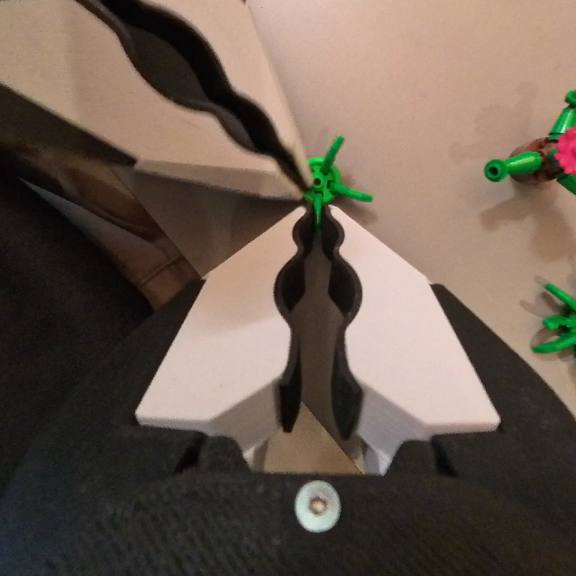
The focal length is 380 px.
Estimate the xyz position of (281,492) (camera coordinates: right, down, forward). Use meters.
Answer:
(0.000, 0.027, 0.055)

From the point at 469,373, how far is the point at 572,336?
0.101 m

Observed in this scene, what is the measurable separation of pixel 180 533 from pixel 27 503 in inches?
0.96

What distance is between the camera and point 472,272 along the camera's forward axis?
0.150 meters

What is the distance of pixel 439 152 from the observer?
0.467ft

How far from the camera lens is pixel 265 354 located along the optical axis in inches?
3.08

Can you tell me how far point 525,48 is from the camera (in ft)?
0.420

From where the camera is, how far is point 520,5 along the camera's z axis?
0.125m

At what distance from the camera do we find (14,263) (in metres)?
0.171

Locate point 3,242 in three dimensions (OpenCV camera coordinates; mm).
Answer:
(-118, -21, 172)

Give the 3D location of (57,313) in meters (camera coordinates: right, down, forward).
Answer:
(-0.093, 0.008, 0.170)

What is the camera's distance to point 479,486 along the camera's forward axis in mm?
57

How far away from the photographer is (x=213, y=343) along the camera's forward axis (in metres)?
0.082

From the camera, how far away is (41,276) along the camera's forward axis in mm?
172

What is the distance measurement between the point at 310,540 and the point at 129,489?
2.8cm

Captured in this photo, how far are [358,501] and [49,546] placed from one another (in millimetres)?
40
